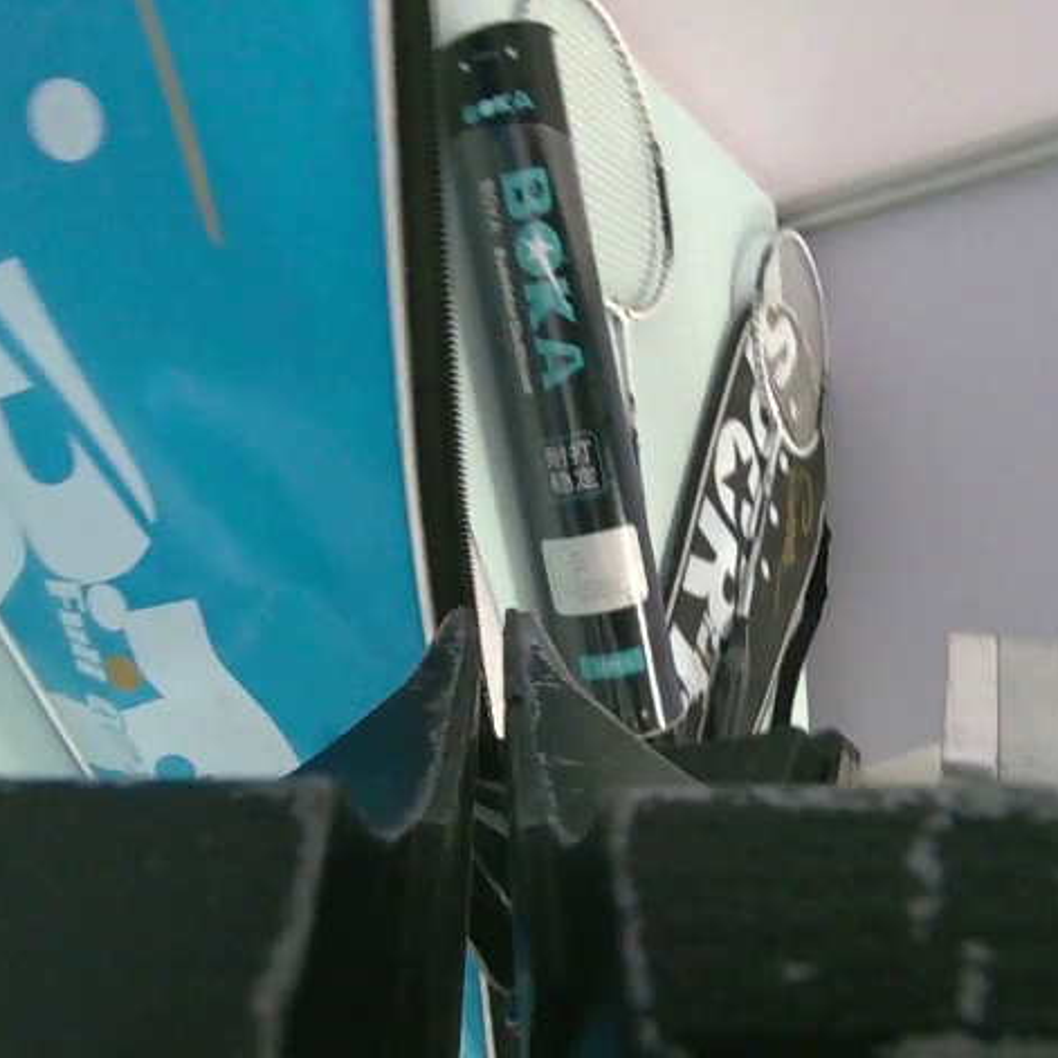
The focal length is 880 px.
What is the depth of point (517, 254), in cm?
46.5
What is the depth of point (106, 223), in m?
0.182
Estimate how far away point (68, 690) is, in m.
0.269
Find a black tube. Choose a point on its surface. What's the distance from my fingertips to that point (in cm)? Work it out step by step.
Where the fingertips would meet: at (491, 630), depth ≈ 14.9 cm
Black tube: at (526, 225), depth ≈ 46.3 cm
Ahead = object depth - fingertip depth = 46.3 - 14.9 = 31.4 cm
Right of the fingertips ≈ 1.5 cm
Down from the fingertips ≈ -17.6 cm
Straight-line distance = √(ahead² + right² + down²) = √(31.4² + 1.5² + (-17.6)²) = 36.0 cm
